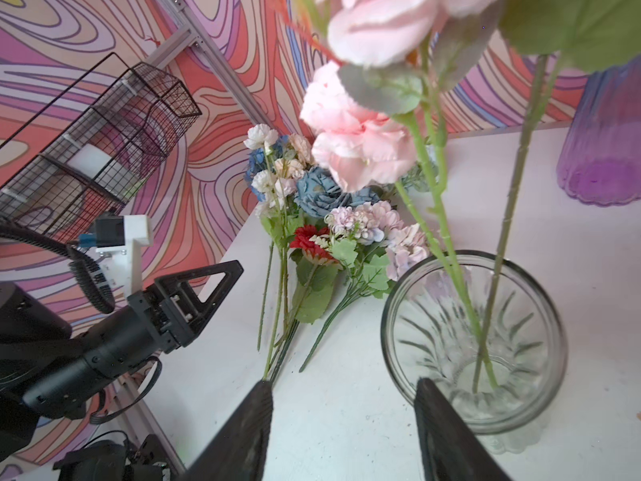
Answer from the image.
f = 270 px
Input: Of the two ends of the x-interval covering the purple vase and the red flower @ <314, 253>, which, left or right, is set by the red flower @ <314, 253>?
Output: left
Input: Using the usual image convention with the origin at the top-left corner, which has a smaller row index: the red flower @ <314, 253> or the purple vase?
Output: the purple vase
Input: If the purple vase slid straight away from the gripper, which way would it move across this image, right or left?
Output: right
